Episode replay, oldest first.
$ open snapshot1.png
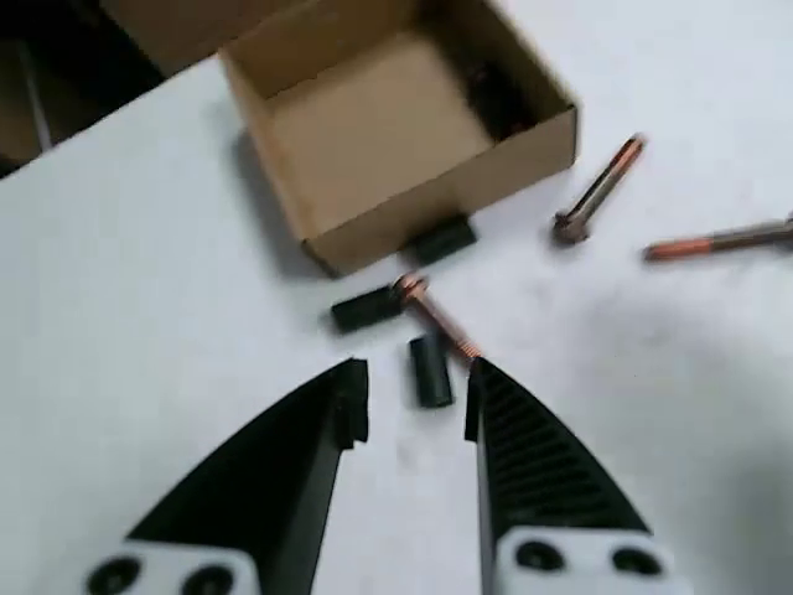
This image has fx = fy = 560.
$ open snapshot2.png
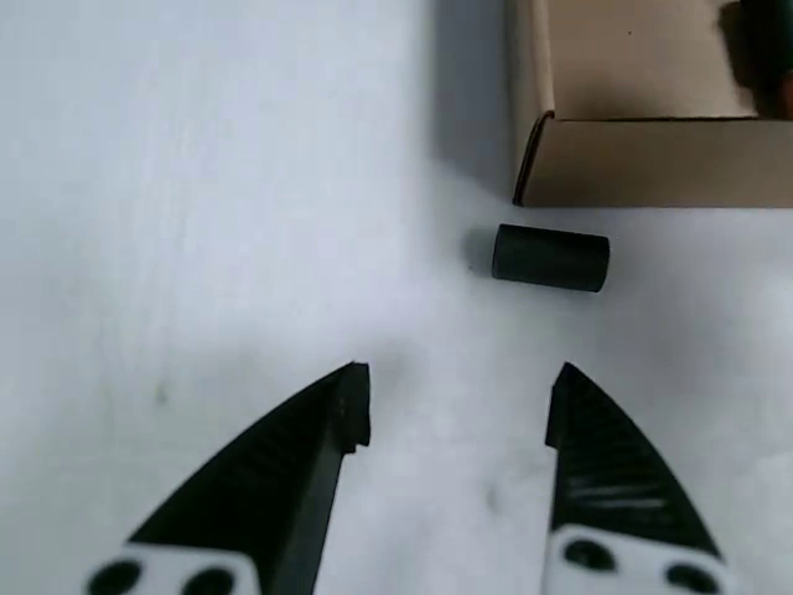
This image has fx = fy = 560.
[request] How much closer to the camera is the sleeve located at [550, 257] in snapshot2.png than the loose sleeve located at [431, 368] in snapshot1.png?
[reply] 8.7 centimetres
